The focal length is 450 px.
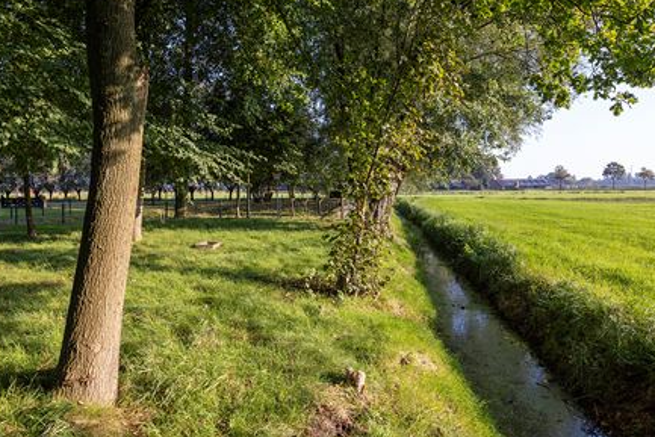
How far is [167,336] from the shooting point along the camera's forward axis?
5.67 m

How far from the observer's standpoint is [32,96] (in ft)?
26.1

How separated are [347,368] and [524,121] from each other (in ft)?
59.7

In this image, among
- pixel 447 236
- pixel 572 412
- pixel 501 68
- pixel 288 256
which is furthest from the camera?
pixel 447 236

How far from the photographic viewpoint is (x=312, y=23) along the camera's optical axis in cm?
845

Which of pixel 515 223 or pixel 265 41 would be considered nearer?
pixel 265 41

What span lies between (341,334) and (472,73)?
41.1ft

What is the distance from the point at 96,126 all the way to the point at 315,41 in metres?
5.94

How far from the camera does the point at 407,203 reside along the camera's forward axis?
4790 cm

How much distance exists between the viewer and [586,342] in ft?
25.5

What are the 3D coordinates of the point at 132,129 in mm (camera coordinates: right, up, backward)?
(-1781, 813, -3909)

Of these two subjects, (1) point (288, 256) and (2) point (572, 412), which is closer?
(2) point (572, 412)

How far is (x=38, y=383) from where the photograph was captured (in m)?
4.08

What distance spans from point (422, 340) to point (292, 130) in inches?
613

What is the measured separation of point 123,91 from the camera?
12.4ft

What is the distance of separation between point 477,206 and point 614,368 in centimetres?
4436

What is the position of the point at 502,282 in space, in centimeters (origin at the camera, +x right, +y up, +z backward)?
(439, -158, -1214)

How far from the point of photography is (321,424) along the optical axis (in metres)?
4.42

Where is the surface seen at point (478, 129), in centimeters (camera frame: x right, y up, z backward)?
(588, 358, -1846)

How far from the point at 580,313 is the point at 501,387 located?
2360 millimetres

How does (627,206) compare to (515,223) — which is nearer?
(515,223)

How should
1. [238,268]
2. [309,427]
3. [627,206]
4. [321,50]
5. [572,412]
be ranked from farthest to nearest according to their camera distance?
[627,206] → [238,268] → [321,50] → [572,412] → [309,427]

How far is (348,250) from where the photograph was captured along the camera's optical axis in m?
8.93
